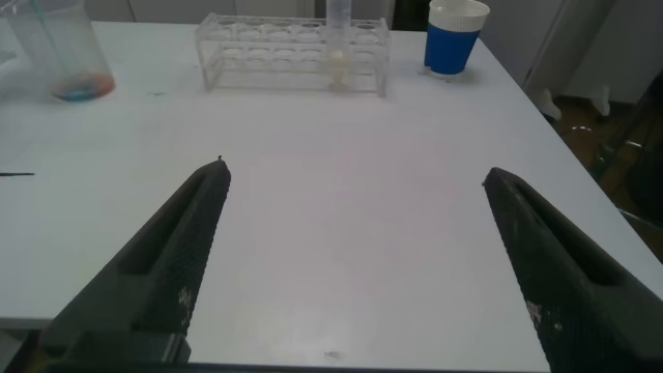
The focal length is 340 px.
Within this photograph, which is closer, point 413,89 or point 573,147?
point 413,89

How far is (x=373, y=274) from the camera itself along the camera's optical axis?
25.5 cm

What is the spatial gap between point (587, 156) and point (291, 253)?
166.9cm

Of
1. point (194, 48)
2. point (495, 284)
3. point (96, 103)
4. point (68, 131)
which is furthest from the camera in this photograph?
point (194, 48)

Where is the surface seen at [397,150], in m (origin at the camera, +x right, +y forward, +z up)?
(0.073, 0.360, 0.042)

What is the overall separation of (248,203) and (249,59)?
0.238 metres

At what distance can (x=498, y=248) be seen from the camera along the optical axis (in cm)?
27.4

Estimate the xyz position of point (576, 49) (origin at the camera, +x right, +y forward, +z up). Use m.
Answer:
(1.151, 1.546, 0.655)

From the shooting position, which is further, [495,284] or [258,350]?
[495,284]

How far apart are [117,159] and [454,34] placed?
0.429 metres

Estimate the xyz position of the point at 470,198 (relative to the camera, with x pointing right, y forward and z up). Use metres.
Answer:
(0.132, 0.313, -0.008)

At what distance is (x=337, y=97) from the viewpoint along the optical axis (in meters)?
0.435

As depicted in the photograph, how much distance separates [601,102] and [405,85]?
178.5cm

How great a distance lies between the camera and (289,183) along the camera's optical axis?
1.053 feet

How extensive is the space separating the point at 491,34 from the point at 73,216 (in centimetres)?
159.4

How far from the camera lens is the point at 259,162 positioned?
34.2 centimetres

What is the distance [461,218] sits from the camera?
29.5 cm

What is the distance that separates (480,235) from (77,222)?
0.342m

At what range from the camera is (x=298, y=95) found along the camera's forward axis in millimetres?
437

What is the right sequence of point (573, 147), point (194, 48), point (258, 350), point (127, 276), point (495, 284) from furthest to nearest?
point (573, 147) → point (194, 48) → point (495, 284) → point (258, 350) → point (127, 276)

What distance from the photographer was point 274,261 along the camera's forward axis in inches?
10.25

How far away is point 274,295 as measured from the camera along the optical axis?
0.241 meters

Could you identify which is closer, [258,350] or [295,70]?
[258,350]
